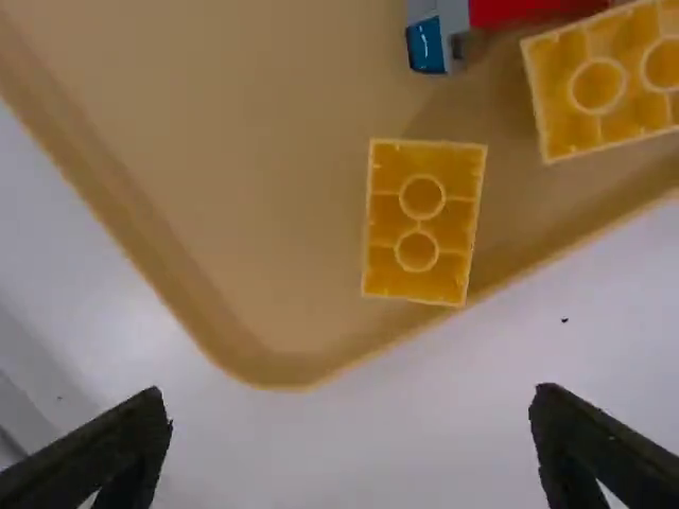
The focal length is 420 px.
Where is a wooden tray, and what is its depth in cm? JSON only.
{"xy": [284, 371], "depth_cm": 17.1}
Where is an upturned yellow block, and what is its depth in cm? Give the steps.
Position in the image: (420, 223)
Edges: (410, 300), (429, 141)
Apparent size = sqrt((429 - 410)**2 + (300 - 141)**2) = 160 px
True size ~ 4.8 cm
Depth = focal length * true size / apparent size = 420 * 4.8 / 160 = 12.6 cm
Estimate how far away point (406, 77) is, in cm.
13.2
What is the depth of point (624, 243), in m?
0.138
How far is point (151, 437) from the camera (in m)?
0.087
